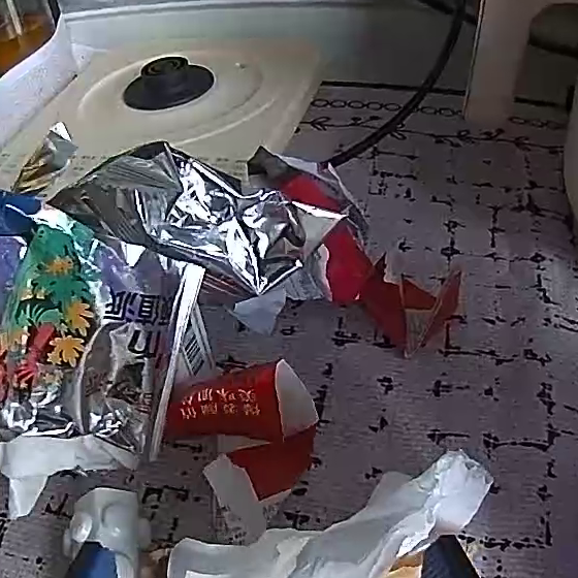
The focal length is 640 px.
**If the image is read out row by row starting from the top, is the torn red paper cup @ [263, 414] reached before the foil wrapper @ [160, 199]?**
no

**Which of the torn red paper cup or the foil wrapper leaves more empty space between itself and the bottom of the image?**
the foil wrapper

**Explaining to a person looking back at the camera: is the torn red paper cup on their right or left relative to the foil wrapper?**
left

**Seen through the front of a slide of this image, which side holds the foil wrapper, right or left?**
left

